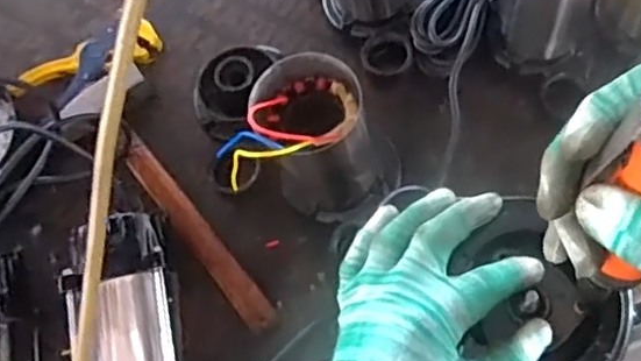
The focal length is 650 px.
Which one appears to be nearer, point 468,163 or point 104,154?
point 104,154

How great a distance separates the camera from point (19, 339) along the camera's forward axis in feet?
2.108

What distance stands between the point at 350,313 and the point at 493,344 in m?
0.091

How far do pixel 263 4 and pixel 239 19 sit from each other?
34mm

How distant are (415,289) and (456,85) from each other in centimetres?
32.4

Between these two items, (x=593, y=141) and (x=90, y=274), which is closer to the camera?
(x=593, y=141)

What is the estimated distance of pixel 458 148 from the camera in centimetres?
67.8

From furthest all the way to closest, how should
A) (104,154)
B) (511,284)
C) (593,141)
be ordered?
1. (511,284)
2. (104,154)
3. (593,141)

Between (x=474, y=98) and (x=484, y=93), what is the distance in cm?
1.3

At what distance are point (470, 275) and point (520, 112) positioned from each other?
35.9 centimetres

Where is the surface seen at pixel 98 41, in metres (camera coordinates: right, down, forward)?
(-0.246, -0.159, 0.770)

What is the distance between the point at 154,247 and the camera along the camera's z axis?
0.614m

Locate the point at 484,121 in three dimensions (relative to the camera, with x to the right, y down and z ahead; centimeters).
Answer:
(17.8, -6.3, 68.5)

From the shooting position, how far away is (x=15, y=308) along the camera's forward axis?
0.642 meters

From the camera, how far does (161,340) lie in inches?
23.53

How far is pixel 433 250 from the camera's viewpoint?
0.383 meters

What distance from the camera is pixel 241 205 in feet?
2.252

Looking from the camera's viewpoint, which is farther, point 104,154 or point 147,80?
point 147,80

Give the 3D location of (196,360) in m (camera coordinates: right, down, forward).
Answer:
(-0.116, 0.172, 0.680)

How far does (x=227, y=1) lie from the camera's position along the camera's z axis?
0.793m

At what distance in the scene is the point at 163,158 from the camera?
0.728m

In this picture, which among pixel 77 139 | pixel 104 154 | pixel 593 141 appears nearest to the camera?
pixel 593 141

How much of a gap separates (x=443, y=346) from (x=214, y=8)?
56.0cm
